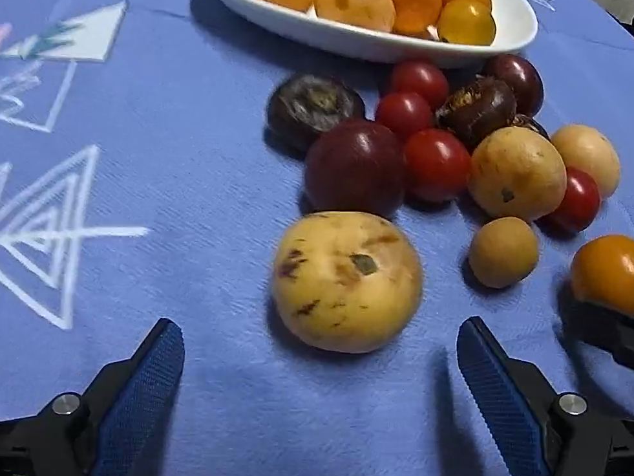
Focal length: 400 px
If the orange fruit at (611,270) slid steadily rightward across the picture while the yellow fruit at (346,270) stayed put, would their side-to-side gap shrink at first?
No.
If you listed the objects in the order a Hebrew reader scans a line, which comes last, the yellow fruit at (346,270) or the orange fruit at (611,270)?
The yellow fruit.
